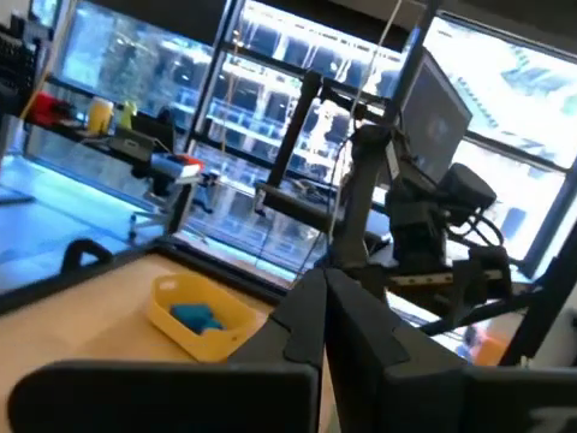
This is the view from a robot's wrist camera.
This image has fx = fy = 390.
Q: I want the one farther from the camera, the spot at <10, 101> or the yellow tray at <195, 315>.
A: The spot at <10, 101>, by depth.
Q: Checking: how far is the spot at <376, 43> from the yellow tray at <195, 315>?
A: ~3.28 m
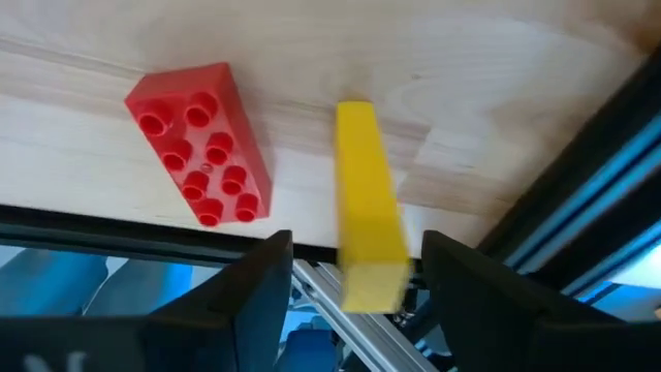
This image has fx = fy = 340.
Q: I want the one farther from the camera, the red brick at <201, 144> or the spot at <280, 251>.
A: The red brick at <201, 144>, by depth.
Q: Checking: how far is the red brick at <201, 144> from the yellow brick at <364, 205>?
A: ~0.06 m
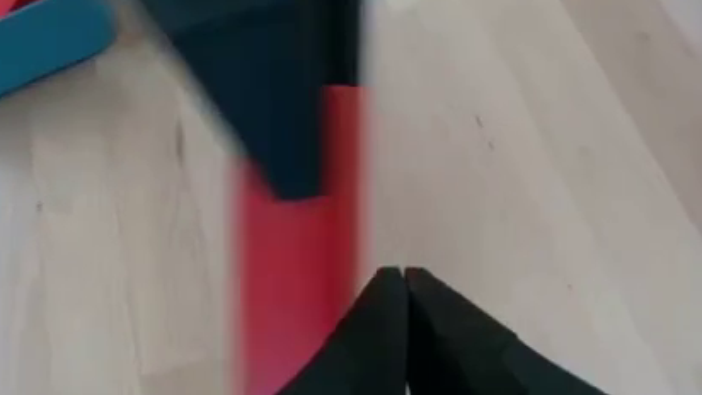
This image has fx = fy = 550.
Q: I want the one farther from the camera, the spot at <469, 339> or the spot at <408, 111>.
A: The spot at <408, 111>, by depth.
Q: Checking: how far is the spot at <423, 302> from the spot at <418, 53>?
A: ~0.25 m
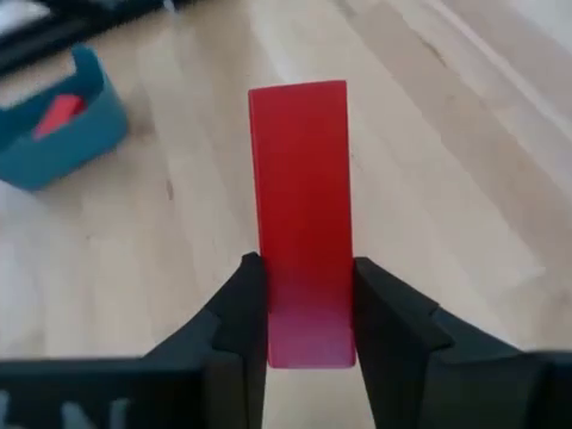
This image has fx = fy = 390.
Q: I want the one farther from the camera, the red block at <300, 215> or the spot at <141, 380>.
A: The red block at <300, 215>, by depth.
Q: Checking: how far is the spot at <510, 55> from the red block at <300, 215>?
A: ~0.36 m
